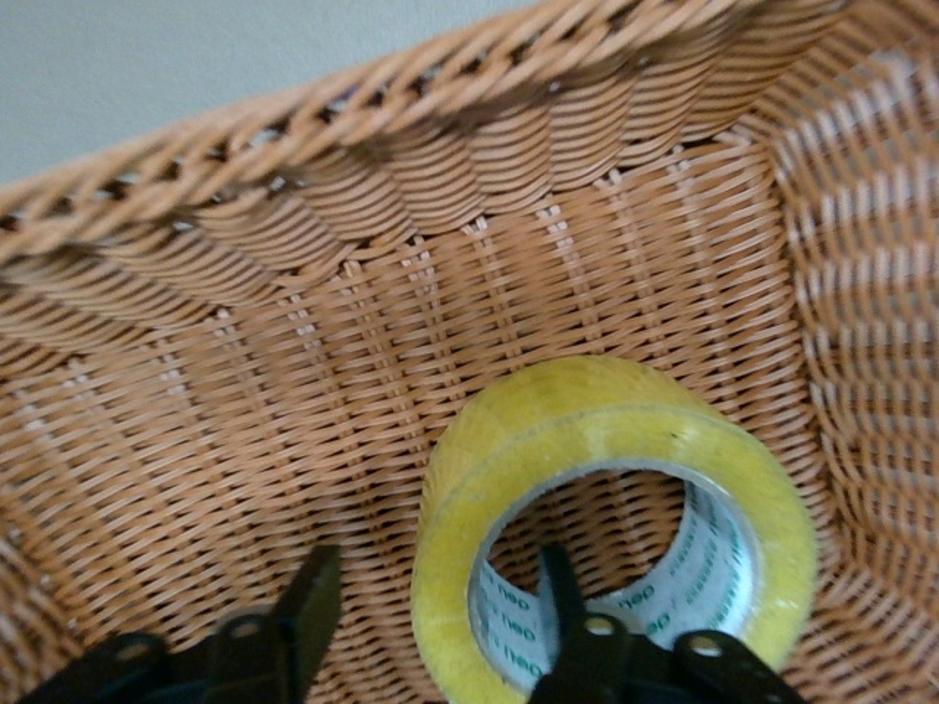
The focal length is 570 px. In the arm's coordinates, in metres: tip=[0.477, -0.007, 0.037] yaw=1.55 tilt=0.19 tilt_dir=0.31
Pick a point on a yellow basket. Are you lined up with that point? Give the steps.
Yellow basket: at (258, 299)
Where the gripper would land: (438, 573)
Offset right in the image ≈ -0.053 m
Offset up in the image ≈ 0.075 m
Image right, in the arm's axes = (cos(yaw), sin(yaw)) = (cos(1.55), sin(1.55)) = (0.021, 1.000)
Image up, in the arm's axes = (-sin(yaw), cos(yaw)) = (-1.000, 0.021)
Move = offset right × image right + offset up × image up = -0.053 × (0.021, 1.000) + 0.075 × (-1.000, 0.021) = (-0.076, -0.051) m
Goal = tip + move = (0.477, -0.007) + (-0.076, -0.051) = (0.401, -0.058) m
Distance to move = √((-0.076)² + (-0.051)²) = 0.092 m
Lined up (within 0.02 m)? 0.092 ≥ 0.02, so no
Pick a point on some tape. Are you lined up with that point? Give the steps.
Tape: at (559, 421)
Where the gripper would land: (438, 573)
Offset right in the image ≈ 0.031 m
Offset up in the image ≈ 0.052 m
Image right, in the arm's axes = (cos(yaw), sin(yaw)) = (cos(1.55), sin(1.55)) = (0.021, 1.000)
Image up, in the arm's axes = (-sin(yaw), cos(yaw)) = (-1.000, 0.021)
Move = offset right × image right + offset up × image up = 0.031 × (0.021, 1.000) + 0.052 × (-1.000, 0.021) = (-0.051, 0.032) m
Goal = tip + move = (0.477, -0.007) + (-0.051, 0.032) = (0.426, 0.025) m
Distance to move = √((-0.051)² + 0.032²) = 0.060 m
Lined up (within 0.02 m)? 0.060 ≥ 0.02, so no
